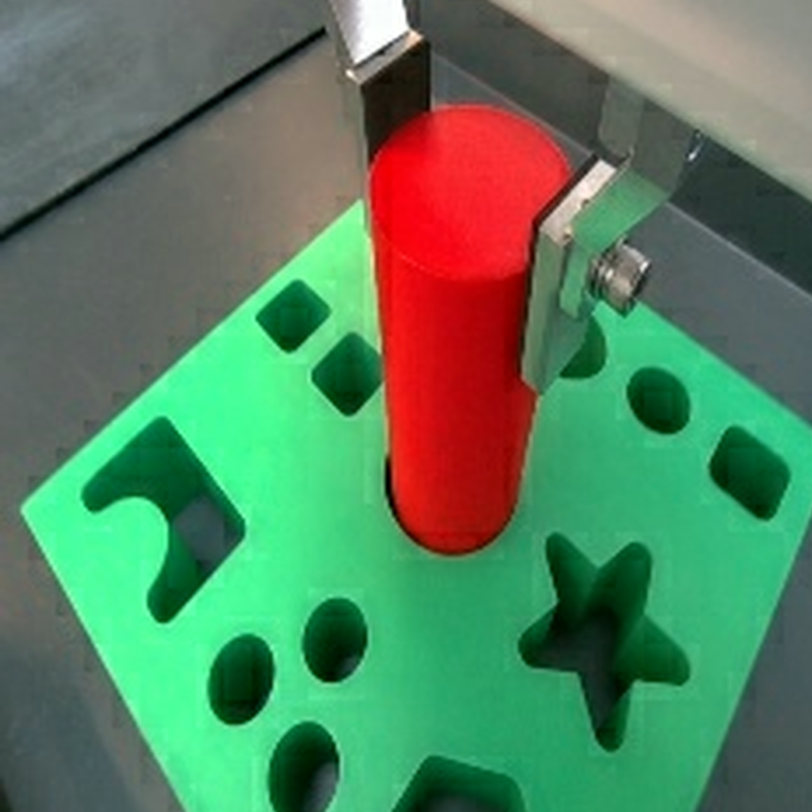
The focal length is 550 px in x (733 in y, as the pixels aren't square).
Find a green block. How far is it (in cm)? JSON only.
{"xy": [344, 712], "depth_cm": 17.1}
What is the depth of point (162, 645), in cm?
18.0
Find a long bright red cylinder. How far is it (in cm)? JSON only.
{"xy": [460, 190], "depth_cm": 12.6}
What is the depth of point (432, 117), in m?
0.136
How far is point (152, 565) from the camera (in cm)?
19.3
